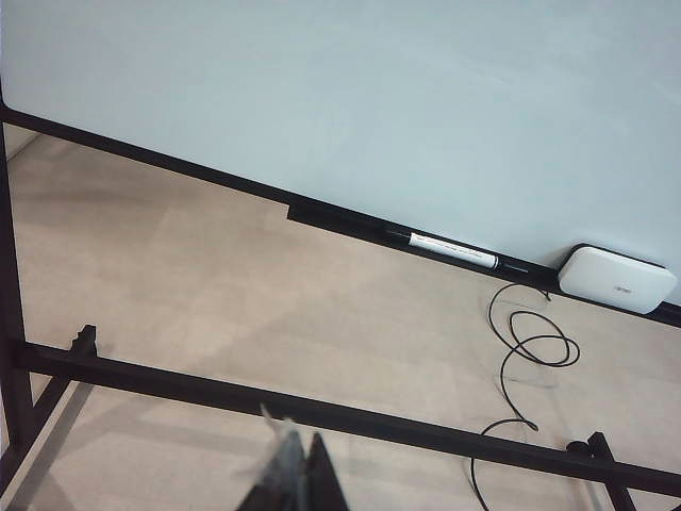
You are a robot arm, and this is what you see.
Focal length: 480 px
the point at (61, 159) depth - 159.0 cm.
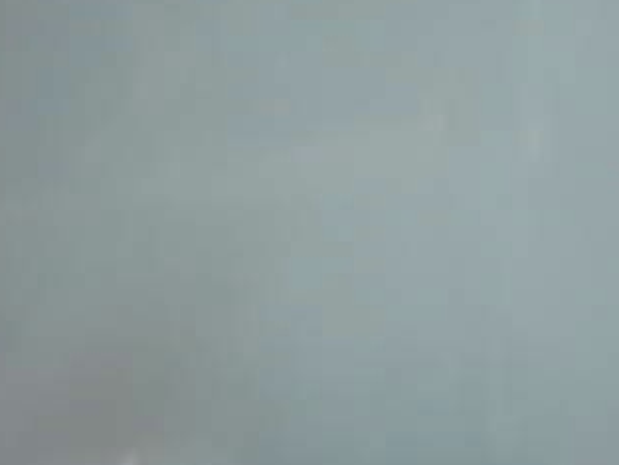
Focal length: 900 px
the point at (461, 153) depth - 43.6 cm.
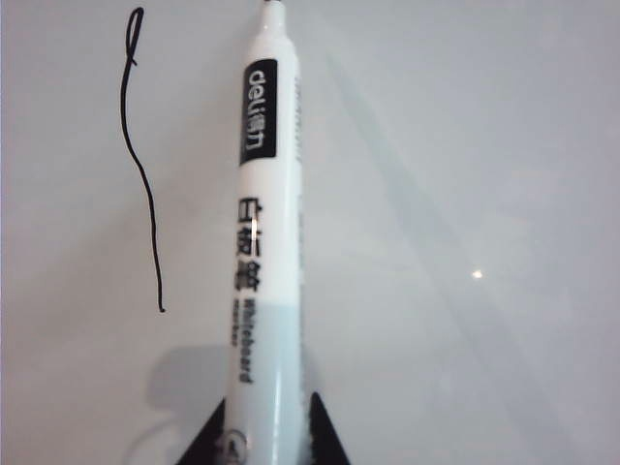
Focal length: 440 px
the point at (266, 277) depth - 8.5 cm.
